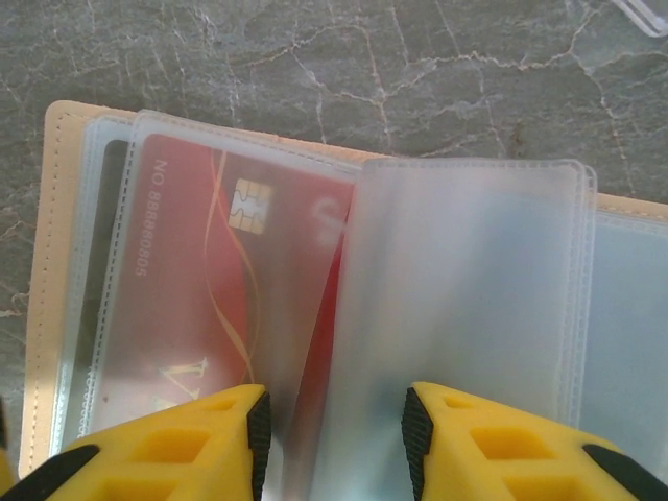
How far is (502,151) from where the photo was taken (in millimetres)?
88

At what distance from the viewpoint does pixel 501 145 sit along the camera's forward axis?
3.48 inches

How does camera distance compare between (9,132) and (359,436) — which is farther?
(9,132)

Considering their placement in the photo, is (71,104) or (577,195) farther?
(71,104)

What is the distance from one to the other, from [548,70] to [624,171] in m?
0.027

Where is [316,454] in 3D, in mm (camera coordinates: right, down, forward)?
(-5, 47, 91)

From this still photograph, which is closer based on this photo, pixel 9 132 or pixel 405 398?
pixel 405 398

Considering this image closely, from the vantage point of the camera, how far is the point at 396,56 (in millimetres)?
91

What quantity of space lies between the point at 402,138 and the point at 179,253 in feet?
0.187

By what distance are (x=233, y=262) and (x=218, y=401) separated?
0.029 metres

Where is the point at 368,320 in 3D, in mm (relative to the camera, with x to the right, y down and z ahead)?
(7, 16, 86)

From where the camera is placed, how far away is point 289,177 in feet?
0.288

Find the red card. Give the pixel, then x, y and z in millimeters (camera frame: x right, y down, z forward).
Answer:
[198, 260], at (-31, 3, 92)

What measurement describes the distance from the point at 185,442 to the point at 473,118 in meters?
0.086

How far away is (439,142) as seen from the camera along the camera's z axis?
0.297ft

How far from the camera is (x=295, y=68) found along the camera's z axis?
0.311 ft

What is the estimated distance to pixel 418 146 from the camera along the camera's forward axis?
9.1cm

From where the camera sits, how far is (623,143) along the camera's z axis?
84 millimetres

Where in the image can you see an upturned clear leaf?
(470, 291)
